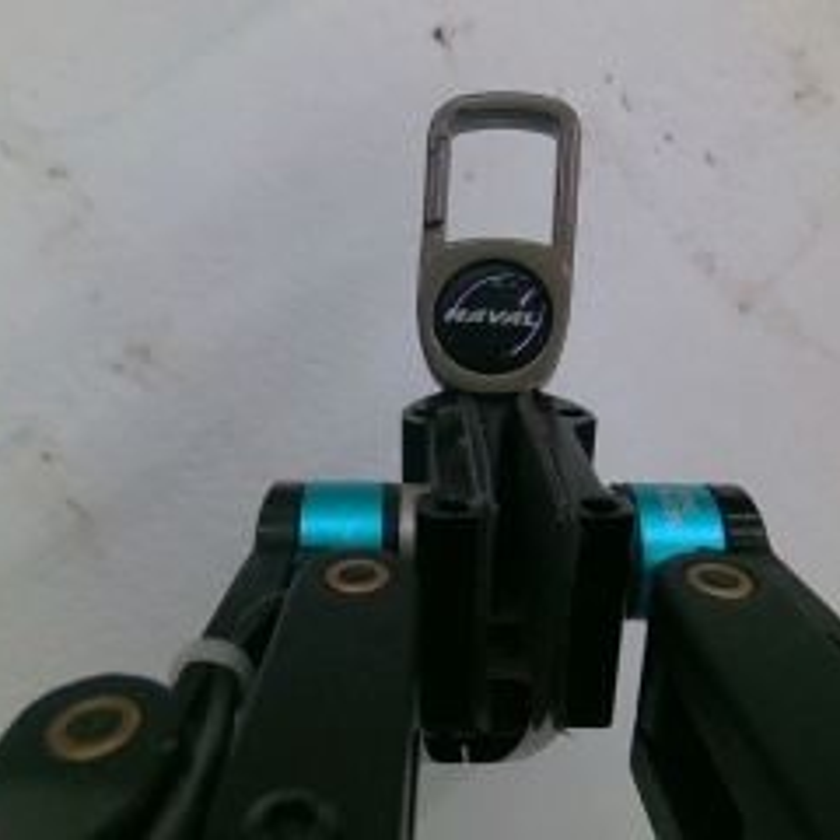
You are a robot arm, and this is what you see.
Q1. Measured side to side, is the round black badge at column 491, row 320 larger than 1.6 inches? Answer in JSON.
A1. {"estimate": false}

